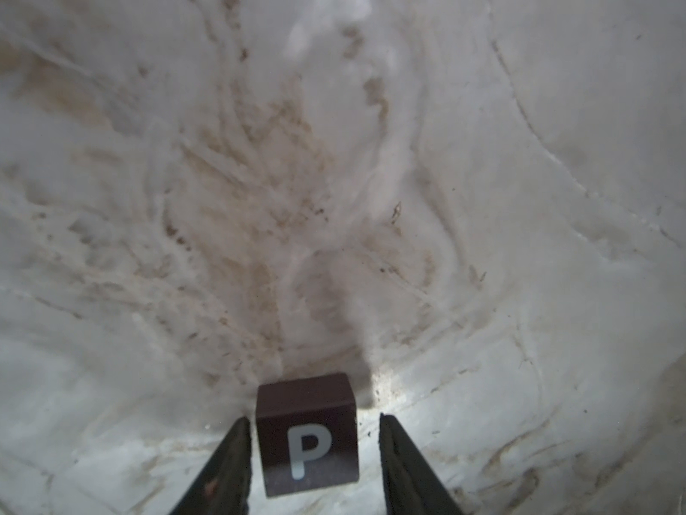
1. Which direction, up or down in its own view, must the hand go to point right at the block at pixel (x=305, y=410)?
up
